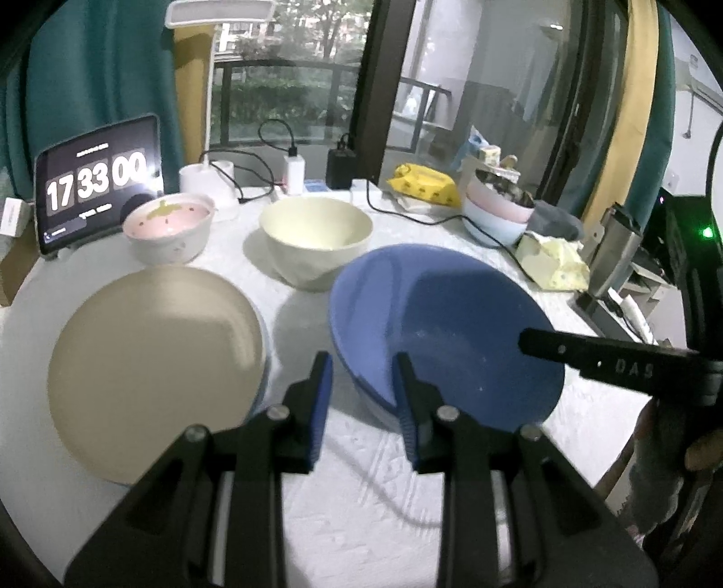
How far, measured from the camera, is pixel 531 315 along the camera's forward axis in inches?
7.42

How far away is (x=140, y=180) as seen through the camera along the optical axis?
0.302 meters

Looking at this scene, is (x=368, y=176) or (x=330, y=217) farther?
(x=368, y=176)

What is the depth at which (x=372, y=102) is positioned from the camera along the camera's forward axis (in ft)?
1.600

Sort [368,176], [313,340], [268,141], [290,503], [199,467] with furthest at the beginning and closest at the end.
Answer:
[368,176], [268,141], [313,340], [290,503], [199,467]

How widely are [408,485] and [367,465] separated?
0.107ft

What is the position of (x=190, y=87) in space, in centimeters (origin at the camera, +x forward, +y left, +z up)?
(28.0, 26.2, 31.9)

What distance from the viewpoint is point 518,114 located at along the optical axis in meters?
0.666

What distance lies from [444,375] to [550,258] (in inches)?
10.41

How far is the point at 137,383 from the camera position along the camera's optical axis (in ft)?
0.524

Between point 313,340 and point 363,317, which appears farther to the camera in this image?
point 313,340

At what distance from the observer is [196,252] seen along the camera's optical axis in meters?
0.281

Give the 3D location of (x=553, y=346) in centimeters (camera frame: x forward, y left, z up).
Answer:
(13.7, -11.9, -3.3)

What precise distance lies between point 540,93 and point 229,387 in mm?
1147

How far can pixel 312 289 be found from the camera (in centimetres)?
28.2

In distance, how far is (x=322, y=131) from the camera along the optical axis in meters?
0.561

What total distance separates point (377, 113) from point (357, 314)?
1.693 ft

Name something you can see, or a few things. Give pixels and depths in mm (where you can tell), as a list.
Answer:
- large blue bowl [452,326]: 231 mm
- metal flask [614,244]
- tablet clock [97,185]
- pink strawberry bowl [169,225]: 306 mm
- beige plate [153,367]: 175 mm
- cream bowl [316,235]: 337 mm
